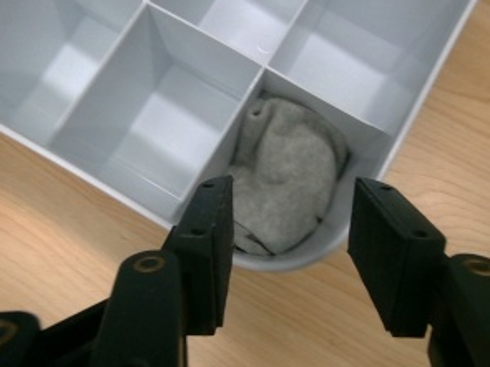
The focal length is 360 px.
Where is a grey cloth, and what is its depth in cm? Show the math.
Pixel: (289, 160)
Edge pixels: (233, 163), (330, 202)
Size in pixels = √((330 − 233)² + (202 − 163)²) = 105 px
Physical size ≈ 5.5 cm
Distance = focal length × physical size ÷ size in pixels = 360 × 5.5 ÷ 105 = 18.9 cm
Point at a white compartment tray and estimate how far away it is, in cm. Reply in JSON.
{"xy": [118, 80], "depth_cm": 17.4}
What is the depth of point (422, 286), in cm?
7.4
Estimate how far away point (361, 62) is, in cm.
21.9
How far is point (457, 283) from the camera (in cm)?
6.3
